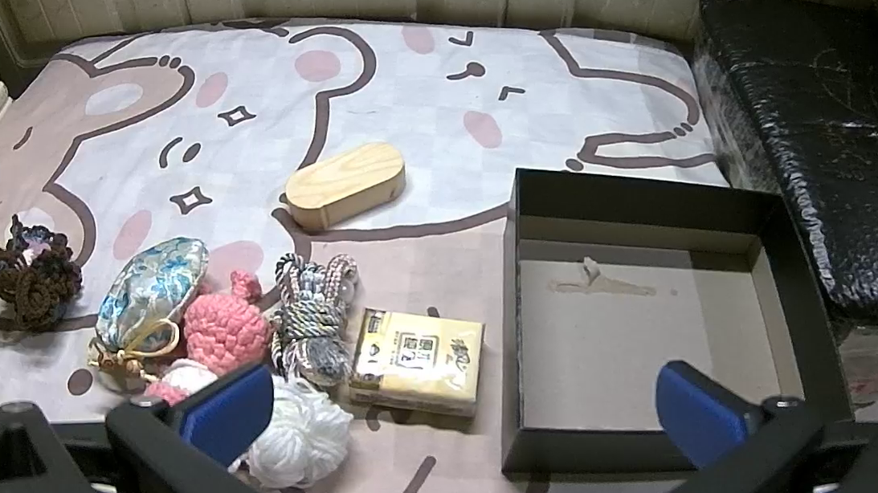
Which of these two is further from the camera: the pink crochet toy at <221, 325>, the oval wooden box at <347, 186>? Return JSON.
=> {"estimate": "oval wooden box"}
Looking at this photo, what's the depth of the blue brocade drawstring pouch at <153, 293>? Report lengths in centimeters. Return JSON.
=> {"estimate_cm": 31.8}
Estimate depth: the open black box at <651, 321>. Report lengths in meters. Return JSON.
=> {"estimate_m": 0.390}
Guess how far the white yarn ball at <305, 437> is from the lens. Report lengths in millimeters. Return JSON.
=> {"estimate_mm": 291}
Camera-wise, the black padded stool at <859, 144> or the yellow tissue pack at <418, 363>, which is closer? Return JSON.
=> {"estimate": "yellow tissue pack"}
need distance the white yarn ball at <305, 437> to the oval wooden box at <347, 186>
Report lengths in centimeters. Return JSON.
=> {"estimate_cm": 19.0}
